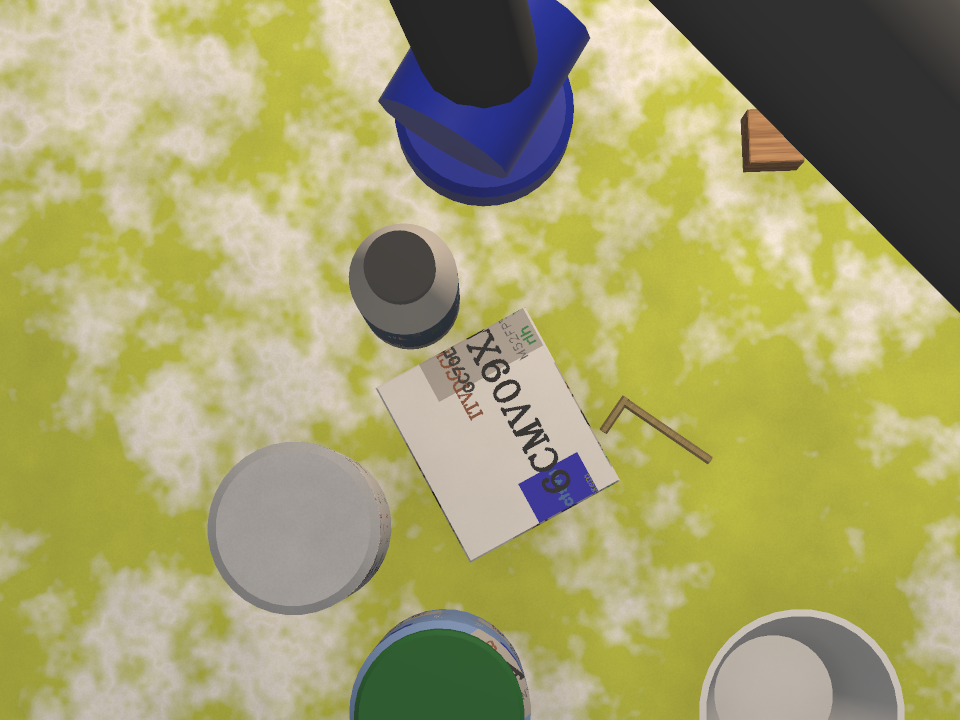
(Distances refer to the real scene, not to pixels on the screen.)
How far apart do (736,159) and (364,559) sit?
28.1 cm

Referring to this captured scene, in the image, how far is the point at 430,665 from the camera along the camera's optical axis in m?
0.819

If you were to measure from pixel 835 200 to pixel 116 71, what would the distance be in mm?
357

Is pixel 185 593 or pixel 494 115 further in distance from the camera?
pixel 185 593

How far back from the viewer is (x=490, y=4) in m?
0.705

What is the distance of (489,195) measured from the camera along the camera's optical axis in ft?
3.051

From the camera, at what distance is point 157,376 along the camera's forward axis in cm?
95.5

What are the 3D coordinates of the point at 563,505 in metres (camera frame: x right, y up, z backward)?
(0.039, -0.068, -0.919)

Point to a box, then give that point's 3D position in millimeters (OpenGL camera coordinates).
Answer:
(497,434), at (8, -35, -922)

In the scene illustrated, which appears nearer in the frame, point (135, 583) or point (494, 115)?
point (494, 115)

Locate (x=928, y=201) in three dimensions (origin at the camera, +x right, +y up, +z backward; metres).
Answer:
(0.100, 0.035, -0.440)

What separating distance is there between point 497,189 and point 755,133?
0.126m

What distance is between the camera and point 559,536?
3.113ft

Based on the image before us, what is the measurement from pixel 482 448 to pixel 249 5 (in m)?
0.249

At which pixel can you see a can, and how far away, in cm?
(298,528), 84.0 cm

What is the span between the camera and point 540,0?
82.4 centimetres

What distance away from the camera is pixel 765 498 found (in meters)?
0.950

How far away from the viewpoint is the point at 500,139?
829 mm
